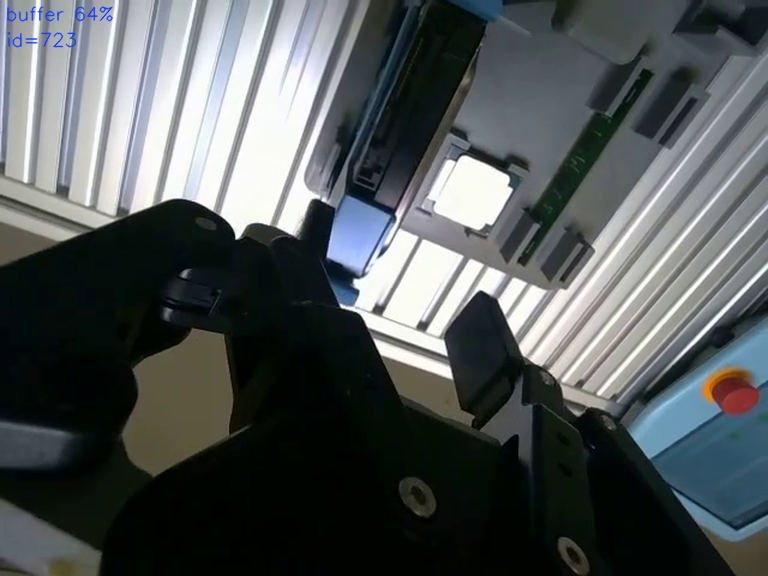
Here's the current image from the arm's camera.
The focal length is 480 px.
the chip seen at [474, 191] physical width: 0.048 m.
